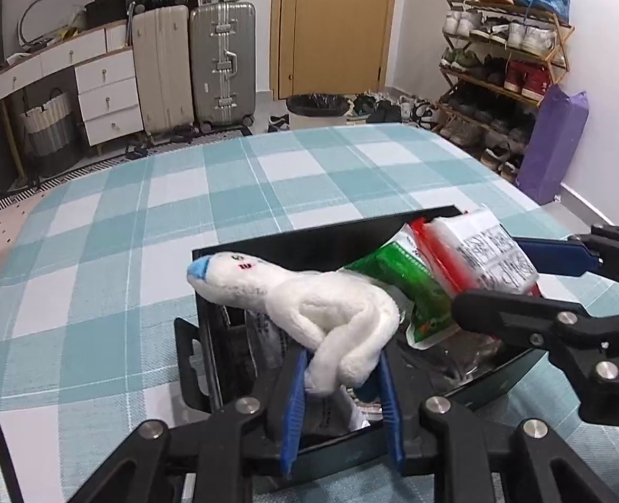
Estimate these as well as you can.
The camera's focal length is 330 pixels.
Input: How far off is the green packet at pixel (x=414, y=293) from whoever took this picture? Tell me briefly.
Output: About 0.149 m.
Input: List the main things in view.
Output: plush toy, black bin, packets, gripper, suitcases, shoes
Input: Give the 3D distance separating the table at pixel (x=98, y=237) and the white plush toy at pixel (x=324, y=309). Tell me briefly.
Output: roughly 0.306 m
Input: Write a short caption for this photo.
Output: Gripper holding a white plush toy over a bin
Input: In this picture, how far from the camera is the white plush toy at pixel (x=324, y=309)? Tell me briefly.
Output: Roughly 0.110 m from the viewpoint.
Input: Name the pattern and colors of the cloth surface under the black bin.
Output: blue-green and white checks
